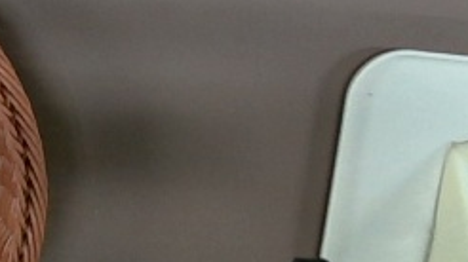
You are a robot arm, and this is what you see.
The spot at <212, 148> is 0.0 inches above the table.
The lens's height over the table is 17.2 inches.
